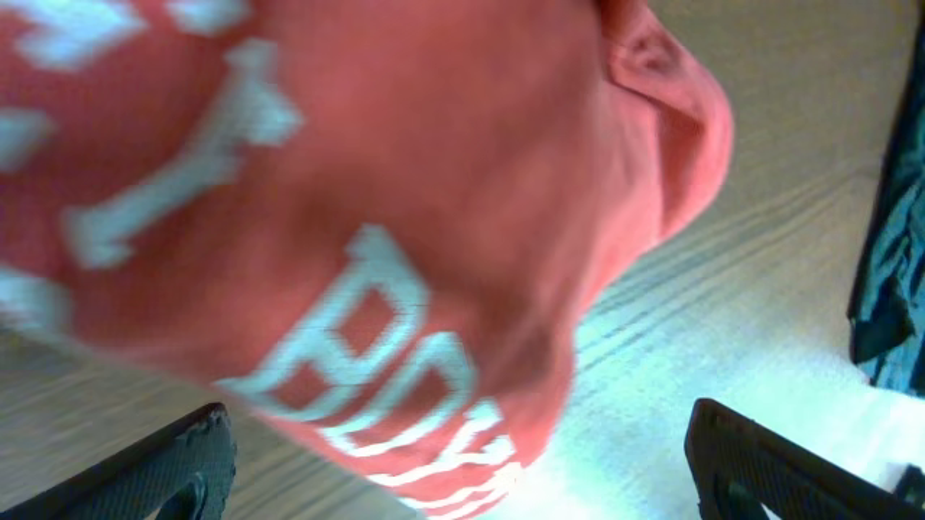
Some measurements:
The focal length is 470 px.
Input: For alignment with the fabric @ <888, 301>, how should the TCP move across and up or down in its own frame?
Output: 13.0 inches to the right / 4.5 inches down
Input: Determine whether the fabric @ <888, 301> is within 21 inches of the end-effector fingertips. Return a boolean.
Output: True
